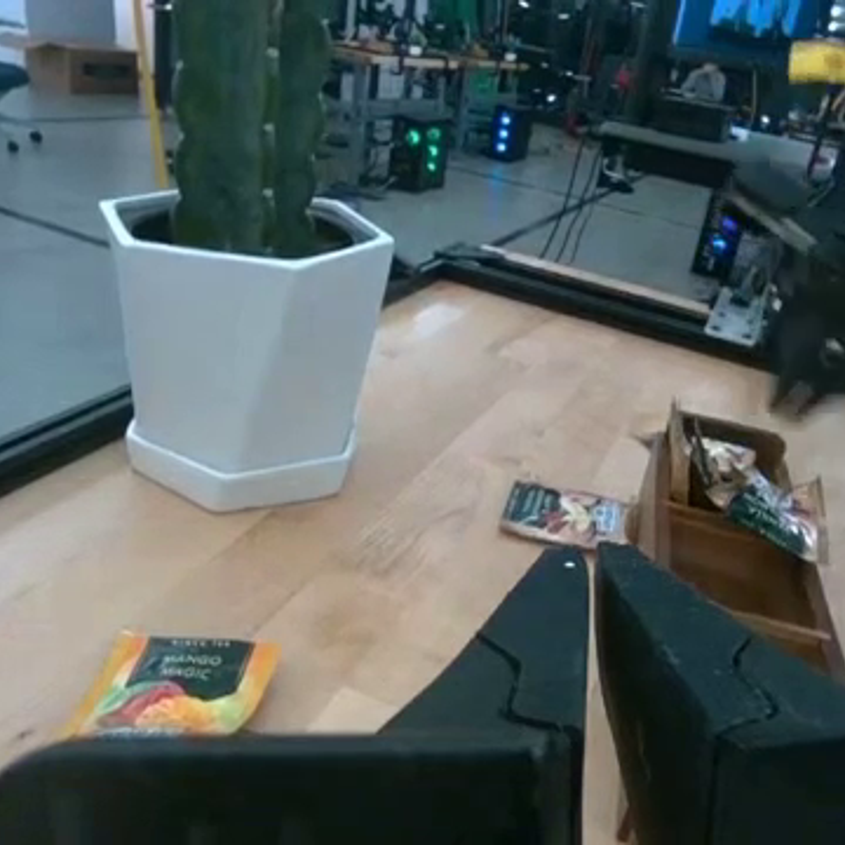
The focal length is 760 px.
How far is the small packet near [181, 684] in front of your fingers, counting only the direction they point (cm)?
13.7 centimetres
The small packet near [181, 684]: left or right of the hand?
left
